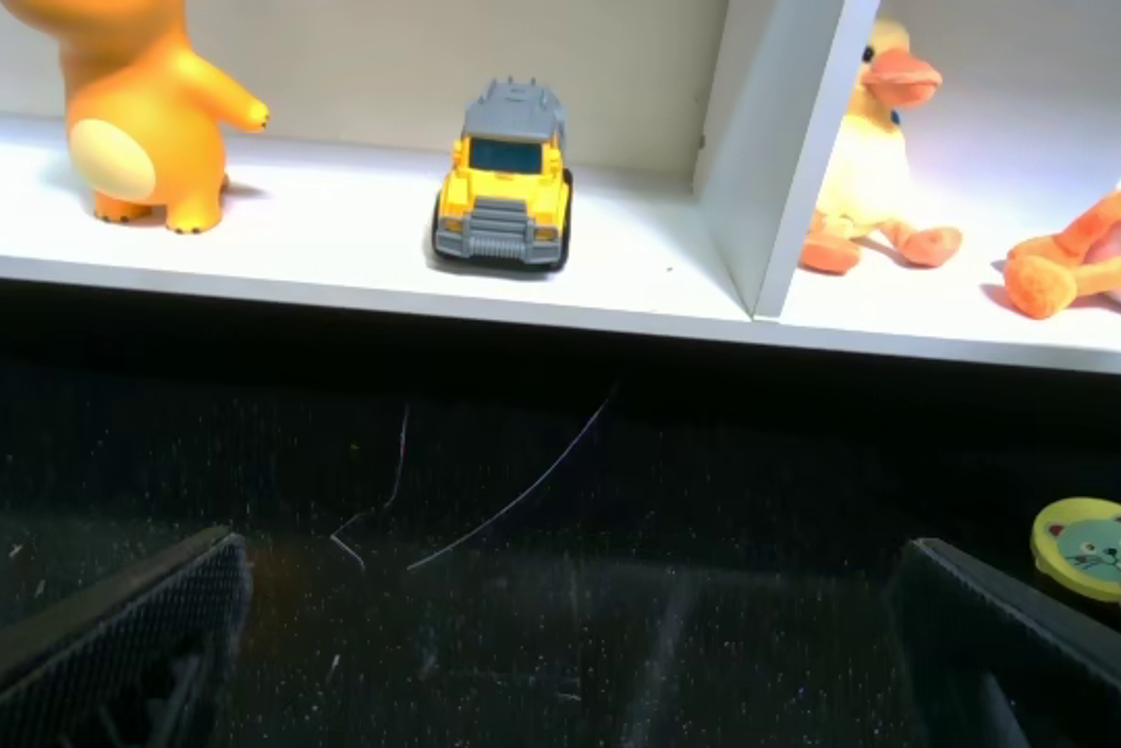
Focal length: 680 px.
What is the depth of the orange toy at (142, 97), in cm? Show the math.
Actual size ≈ 6.8 cm
Opposite edges: (68, 131), (214, 66)
Size in pixels = √((214 − 68)² + (131 − 66)²) = 160 px
Depth = focal length × actual size / size in pixels = 680 × 6.8 / 160 = 28.9 cm
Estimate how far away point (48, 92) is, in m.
0.446
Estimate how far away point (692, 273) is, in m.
0.333
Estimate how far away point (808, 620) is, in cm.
28.0
